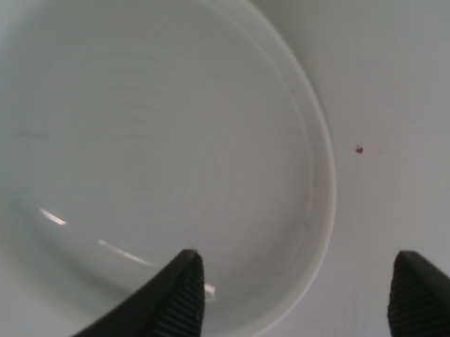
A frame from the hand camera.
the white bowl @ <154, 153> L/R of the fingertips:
Left.
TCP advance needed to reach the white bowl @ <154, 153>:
9.0cm.
